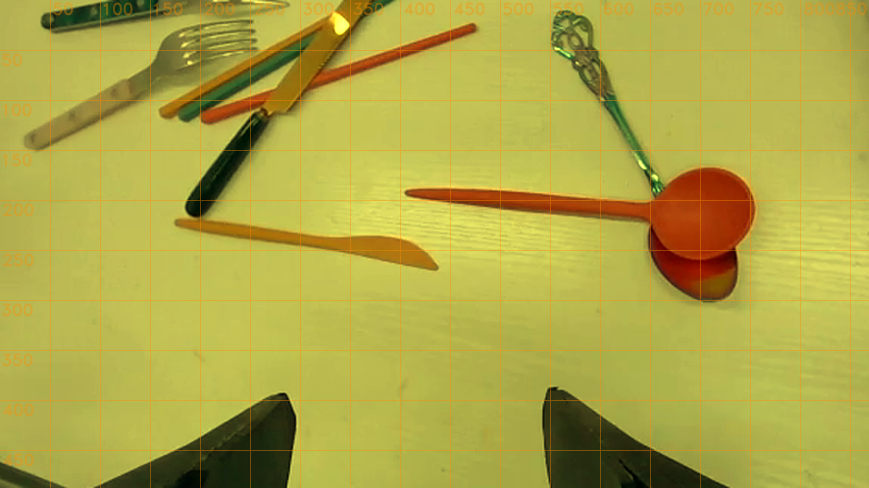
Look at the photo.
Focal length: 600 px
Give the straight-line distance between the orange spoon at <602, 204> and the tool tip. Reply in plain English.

Approximately 190 mm.

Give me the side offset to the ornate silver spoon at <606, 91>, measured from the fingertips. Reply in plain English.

For the ornate silver spoon at <606, 91>: 90 mm right.

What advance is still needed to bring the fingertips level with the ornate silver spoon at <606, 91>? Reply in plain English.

Roughly 199 mm.

